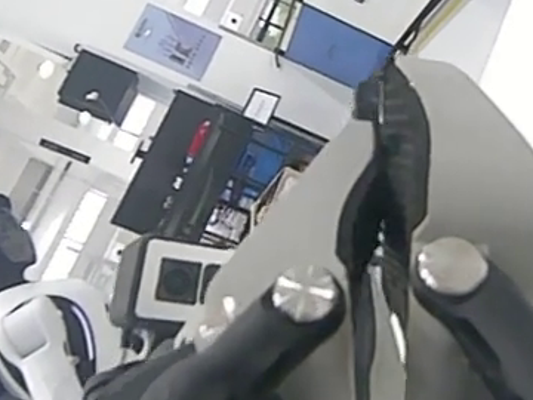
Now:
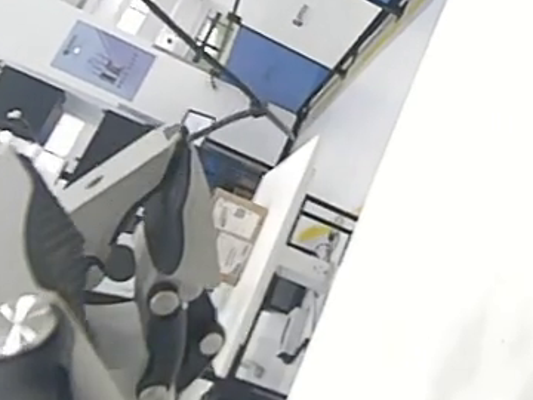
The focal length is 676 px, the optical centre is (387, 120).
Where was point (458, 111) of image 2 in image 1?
[532, 93]
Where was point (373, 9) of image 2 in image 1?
out of view
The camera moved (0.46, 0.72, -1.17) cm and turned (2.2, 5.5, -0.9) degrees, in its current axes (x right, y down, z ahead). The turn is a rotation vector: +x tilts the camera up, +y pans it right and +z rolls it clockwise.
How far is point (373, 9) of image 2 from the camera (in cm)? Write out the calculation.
In image 1: out of view, so can't triangulate
Depth ≈ 435.9 cm
